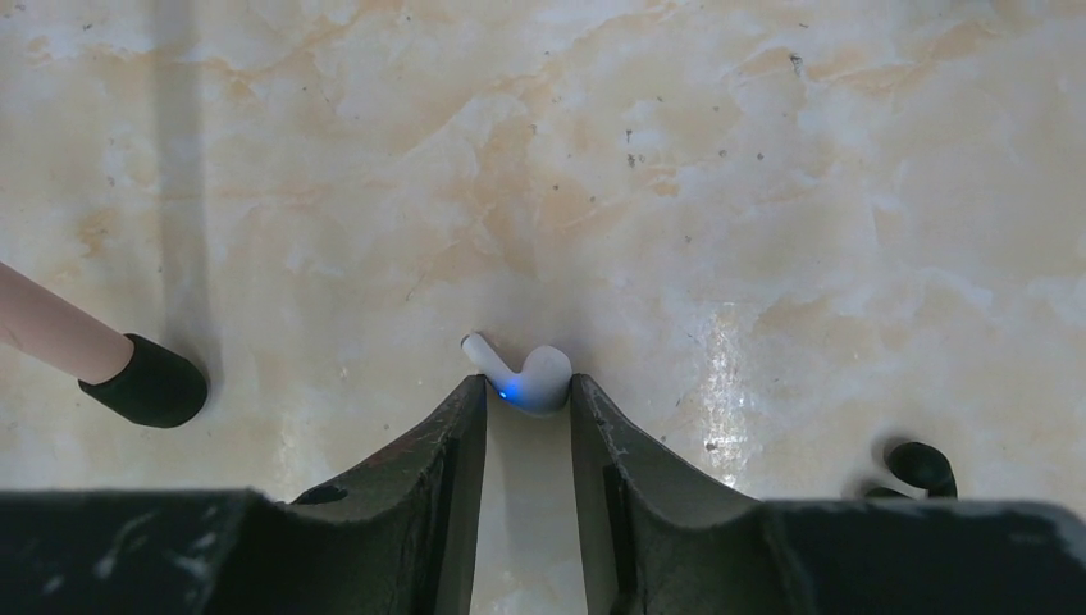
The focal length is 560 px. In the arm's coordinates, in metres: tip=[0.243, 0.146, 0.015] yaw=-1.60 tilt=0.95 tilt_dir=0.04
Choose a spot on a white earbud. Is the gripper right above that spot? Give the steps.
White earbud: pixel (533, 390)
Where the gripper would land: (528, 387)
Error right in the picture ~ 0.002 m
Error up in the picture ~ 0.000 m
Picture right, in the arm's axes = (cos(yaw), sin(yaw)) = (cos(-1.60), sin(-1.60)) = (-0.029, -1.000)
Picture up, in the arm's axes = (-sin(yaw), cos(yaw)) = (1.000, -0.029)
Move = error right * picture right + error up * picture up = 0.002 * (-0.029, -1.000) + 0.000 * (1.000, -0.029) = (0.000, -0.002) m
Target = tip + move = (0.243, 0.146) + (0.000, -0.002) = (0.243, 0.144) m
Distance to move = sqrt(0.000**2 + (-0.002)**2) = 0.002 m
Lined up (within 0.02 m)? 0.002 < 0.02, so yes
